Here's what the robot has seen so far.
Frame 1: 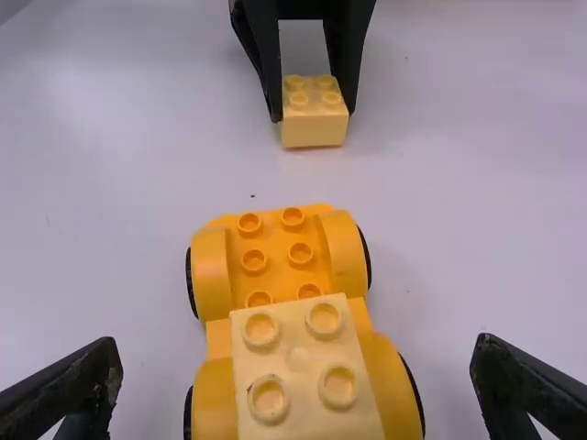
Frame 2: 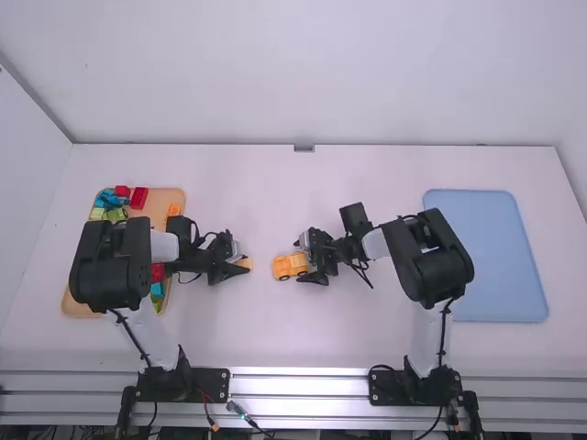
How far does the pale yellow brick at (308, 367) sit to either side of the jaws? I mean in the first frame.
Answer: 3 millimeters right.
